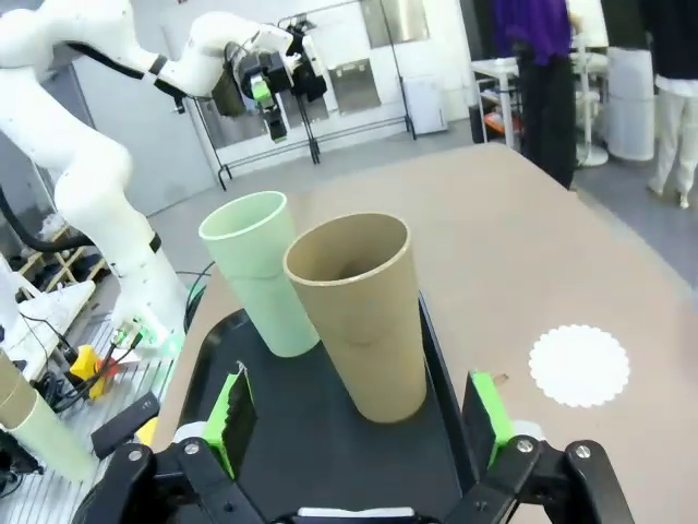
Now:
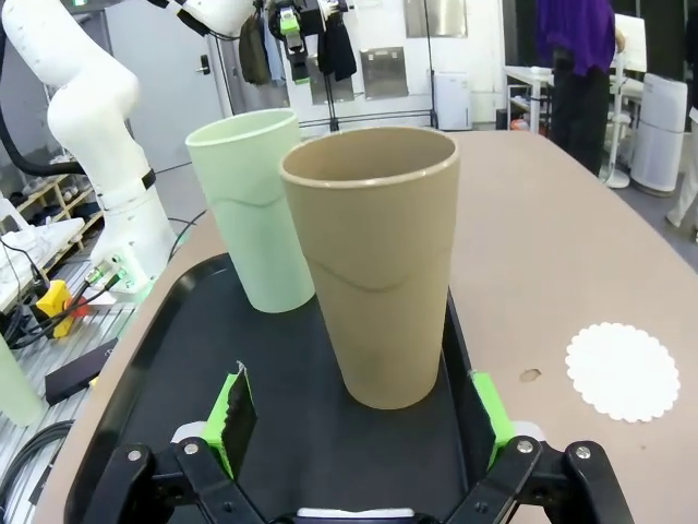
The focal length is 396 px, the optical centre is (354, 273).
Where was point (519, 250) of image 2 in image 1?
[488, 270]
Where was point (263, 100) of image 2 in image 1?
[241, 131]
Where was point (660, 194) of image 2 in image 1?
[639, 164]
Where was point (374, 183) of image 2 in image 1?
[356, 279]
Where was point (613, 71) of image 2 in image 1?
[575, 51]
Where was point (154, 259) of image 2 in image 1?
[171, 314]
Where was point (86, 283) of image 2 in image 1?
[112, 345]
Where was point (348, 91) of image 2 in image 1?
[322, 109]
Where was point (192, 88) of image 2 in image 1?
[170, 131]
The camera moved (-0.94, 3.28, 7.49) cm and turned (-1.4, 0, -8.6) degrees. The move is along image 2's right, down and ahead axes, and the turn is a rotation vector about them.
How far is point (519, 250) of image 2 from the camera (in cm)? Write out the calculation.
Same point in image 1: (488, 270)
Lens distortion: too large to triangulate
Depth by eye ~ 37.9 cm
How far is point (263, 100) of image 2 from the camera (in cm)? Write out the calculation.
Same point in image 1: (241, 131)
Lens distortion: too large to triangulate
Depth by eye ~ 358.3 cm
